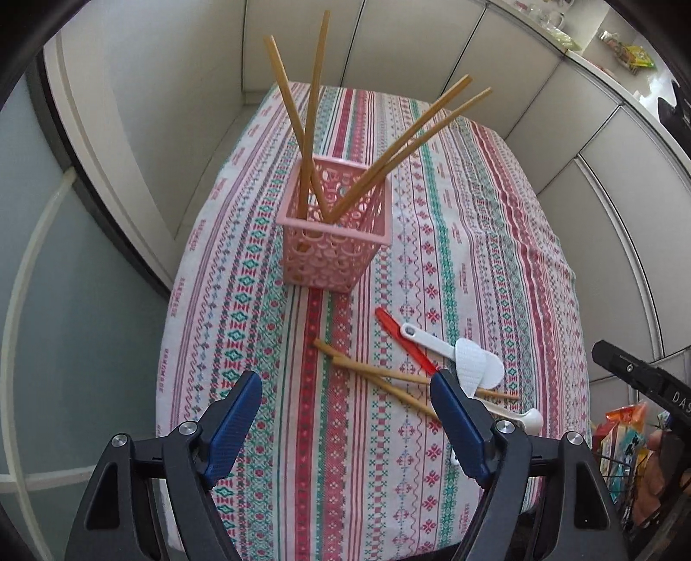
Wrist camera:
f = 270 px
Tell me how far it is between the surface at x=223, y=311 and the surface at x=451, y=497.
About 30.1cm.

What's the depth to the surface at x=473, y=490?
About 21.6cm.

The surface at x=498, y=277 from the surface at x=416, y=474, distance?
About 27.1cm.

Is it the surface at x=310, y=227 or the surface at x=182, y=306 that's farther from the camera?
The surface at x=182, y=306.

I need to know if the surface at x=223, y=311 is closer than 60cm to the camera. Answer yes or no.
Yes.

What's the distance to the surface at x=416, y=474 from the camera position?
About 21.5cm.

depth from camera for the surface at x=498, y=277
About 32.6cm.

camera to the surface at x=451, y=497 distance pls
About 21.0cm.

